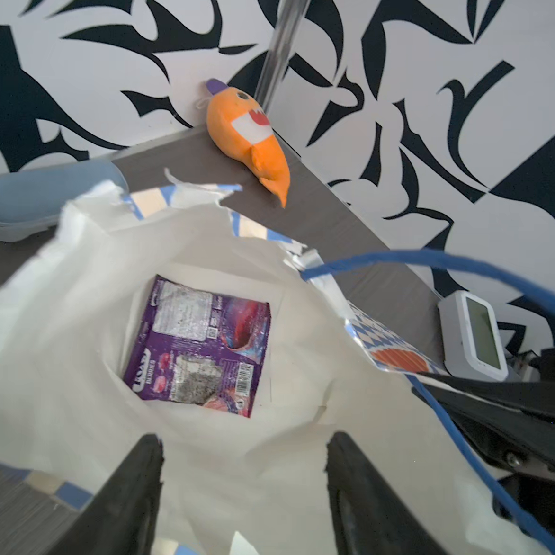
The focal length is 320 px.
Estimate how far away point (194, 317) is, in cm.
37.0
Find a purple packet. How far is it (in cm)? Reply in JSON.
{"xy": [197, 353], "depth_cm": 35.5}
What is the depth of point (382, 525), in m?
0.063
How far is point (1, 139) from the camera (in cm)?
43.7
